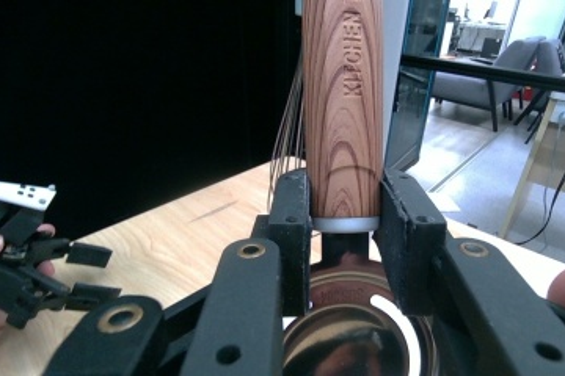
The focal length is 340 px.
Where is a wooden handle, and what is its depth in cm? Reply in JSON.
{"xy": [342, 22], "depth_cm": 9.2}
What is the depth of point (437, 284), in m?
0.074
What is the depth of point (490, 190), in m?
2.089
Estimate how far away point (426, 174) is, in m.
2.239
